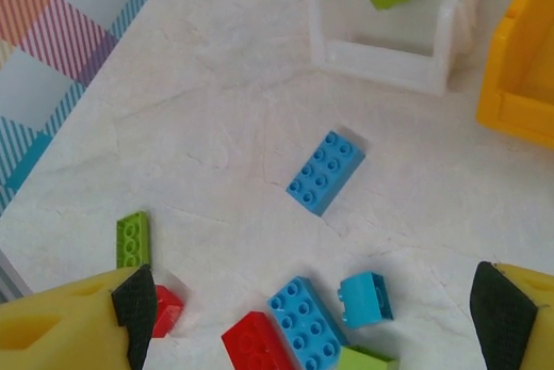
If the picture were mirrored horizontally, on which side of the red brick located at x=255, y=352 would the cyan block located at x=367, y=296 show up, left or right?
left
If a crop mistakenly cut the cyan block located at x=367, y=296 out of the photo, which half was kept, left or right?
left
